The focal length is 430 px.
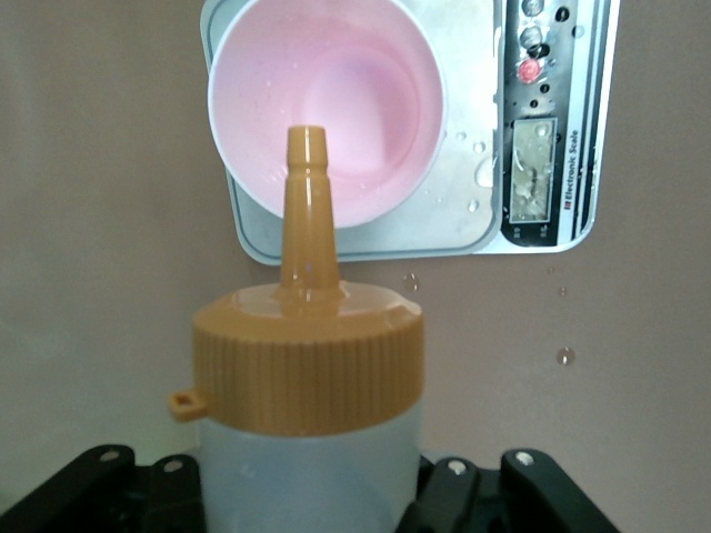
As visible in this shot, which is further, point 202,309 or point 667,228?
point 202,309

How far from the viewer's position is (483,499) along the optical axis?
3.88 inches

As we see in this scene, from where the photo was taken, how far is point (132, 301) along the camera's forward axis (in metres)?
0.312

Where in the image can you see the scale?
(478, 211)

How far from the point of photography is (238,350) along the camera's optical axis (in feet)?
0.263

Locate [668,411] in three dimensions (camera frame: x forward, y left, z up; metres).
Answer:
(0.286, -0.208, -0.096)

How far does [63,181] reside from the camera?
0.288 m

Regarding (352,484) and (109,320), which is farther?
(109,320)

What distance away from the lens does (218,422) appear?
84 millimetres

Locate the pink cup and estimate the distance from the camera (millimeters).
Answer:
(328, 106), 198 millimeters

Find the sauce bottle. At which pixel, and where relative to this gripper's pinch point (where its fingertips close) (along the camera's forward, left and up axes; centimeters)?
[308,378], offset (-8.4, -0.2, 3.9)

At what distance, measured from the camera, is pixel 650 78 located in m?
0.225

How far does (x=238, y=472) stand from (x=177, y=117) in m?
0.241

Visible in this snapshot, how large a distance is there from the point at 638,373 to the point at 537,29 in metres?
0.222

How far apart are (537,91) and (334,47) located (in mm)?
108

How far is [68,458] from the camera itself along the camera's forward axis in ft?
1.233

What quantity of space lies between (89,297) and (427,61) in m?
0.296

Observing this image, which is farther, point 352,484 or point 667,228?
point 667,228

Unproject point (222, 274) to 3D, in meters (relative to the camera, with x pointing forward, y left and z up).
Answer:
(0.296, 0.093, -0.004)

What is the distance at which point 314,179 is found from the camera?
0.388ft
